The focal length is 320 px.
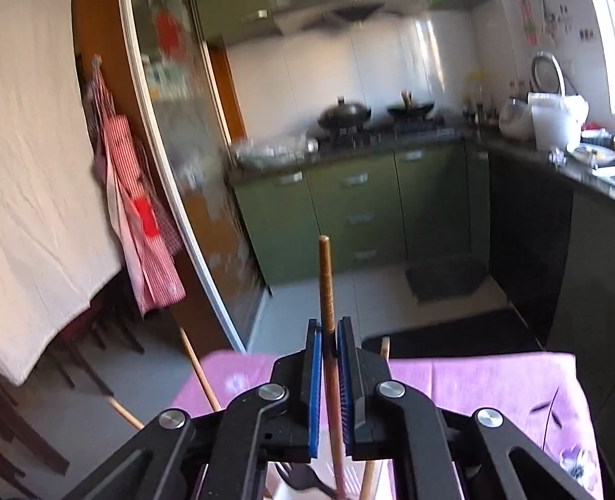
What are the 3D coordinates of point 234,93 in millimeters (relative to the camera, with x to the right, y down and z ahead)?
(-505, -1060, 1925)

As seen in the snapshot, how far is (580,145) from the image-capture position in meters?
0.778

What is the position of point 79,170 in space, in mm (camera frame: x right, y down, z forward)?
(-881, -306, 958)

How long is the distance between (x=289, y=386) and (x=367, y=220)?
5.485 feet

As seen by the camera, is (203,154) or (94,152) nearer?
(94,152)

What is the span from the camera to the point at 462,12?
1.538 metres

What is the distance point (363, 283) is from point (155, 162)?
1.330 meters

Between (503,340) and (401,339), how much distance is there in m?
0.480

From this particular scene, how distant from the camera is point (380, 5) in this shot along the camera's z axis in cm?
134.3

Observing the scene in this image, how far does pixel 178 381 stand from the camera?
4.849 feet

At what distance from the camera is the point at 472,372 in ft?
1.178

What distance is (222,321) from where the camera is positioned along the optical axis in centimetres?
134.5

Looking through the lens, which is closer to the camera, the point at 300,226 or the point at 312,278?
the point at 300,226

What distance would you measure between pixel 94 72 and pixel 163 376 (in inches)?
60.57

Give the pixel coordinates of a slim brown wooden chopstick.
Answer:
(325, 280)

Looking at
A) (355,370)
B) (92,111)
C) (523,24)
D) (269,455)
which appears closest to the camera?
(269,455)

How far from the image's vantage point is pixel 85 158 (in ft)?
3.247

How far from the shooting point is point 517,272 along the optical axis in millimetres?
1167
